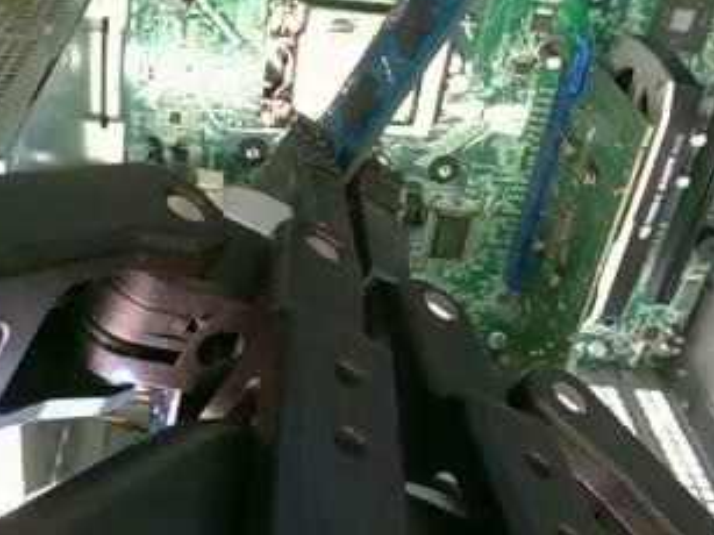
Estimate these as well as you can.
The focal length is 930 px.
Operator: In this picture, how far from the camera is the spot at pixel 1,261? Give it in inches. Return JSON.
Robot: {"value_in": 3.4}
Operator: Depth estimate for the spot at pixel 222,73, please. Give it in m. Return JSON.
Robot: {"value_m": 0.333}
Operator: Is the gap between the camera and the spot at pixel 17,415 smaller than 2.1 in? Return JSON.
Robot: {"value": false}
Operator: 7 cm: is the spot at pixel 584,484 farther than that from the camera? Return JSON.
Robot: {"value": true}
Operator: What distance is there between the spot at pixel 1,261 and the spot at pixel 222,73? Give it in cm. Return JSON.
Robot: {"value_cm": 25.5}
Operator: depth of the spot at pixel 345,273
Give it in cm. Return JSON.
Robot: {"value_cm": 12.2}
